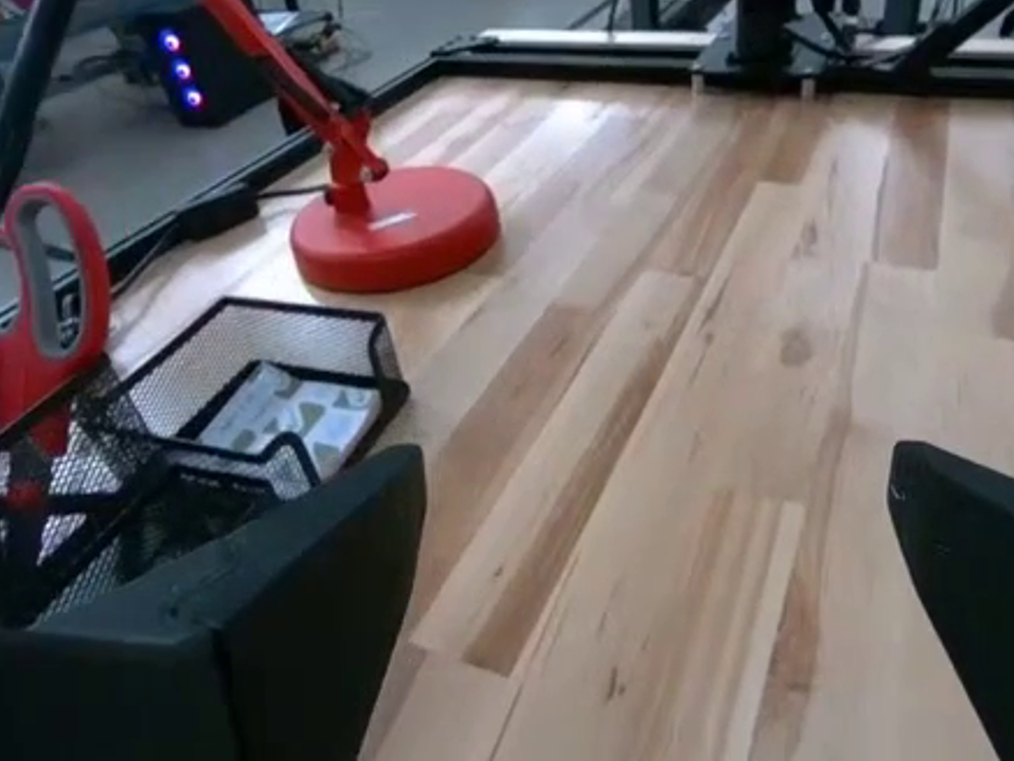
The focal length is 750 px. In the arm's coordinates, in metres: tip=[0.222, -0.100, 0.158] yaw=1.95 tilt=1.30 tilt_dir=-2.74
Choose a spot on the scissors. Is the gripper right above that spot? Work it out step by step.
Scissors: pixel (38, 346)
Going straight down, the gripper lands: below the picture
Error right in the picture ≈ -0.229 m
Error up in the picture ≈ 0.149 m
Picture right, in the arm's axes = (cos(yaw), sin(yaw)) = (cos(1.95), sin(1.95)) = (-0.370, 0.929)
Picture up, in the arm's axes = (-sin(yaw), cos(yaw)) = (-0.929, -0.370)
Move = error right × picture right + error up × picture up = -0.229 × (-0.370, 0.929) + 0.149 × (-0.929, -0.370) = (-0.054, -0.268) m
Target = tip + move = (0.222, -0.100) + (-0.054, -0.268) = (0.168, -0.368) m
Length of the move = √((-0.054)² + (-0.268)²) = 0.273 m
Lined up (within 0.02 m)? 0.273 ≥ 0.02, so no
